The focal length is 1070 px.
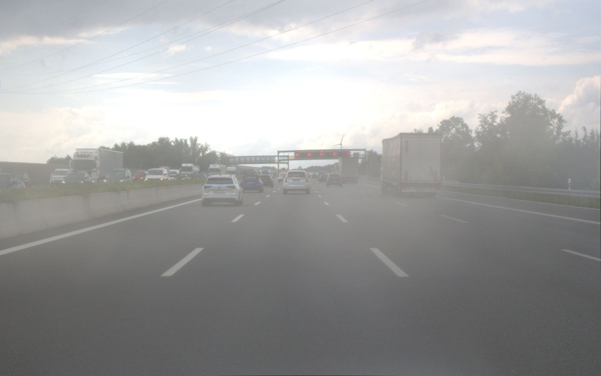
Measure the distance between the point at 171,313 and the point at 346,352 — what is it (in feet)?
9.82

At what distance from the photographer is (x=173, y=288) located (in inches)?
565

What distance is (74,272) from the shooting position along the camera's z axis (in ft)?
54.0

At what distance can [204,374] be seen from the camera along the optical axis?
8131 mm

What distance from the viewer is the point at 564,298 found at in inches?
521

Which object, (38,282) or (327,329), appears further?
(38,282)

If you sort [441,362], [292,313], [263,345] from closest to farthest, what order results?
[441,362] → [263,345] → [292,313]

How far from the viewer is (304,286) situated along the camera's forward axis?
1453cm

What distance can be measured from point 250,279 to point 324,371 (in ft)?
23.8

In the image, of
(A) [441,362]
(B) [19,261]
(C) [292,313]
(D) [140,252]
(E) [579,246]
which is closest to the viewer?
(A) [441,362]

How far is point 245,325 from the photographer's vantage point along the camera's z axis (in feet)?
35.3

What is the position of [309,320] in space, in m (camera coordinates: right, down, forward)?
(0.11, 1.40, 11.14)

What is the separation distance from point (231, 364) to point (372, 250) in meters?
12.7

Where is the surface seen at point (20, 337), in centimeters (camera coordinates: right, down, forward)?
(-263, 144, 1014)

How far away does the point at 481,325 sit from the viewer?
10.8 m

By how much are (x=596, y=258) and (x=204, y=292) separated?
888cm

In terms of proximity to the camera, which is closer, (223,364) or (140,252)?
(223,364)

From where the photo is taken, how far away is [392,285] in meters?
14.6

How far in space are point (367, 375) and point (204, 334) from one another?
8.19 ft

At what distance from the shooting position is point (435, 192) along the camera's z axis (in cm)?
6474

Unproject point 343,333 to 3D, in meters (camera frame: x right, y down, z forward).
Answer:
(0.43, 1.43, 10.36)

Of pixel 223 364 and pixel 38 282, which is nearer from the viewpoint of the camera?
pixel 223 364

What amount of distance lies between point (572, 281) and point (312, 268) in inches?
159
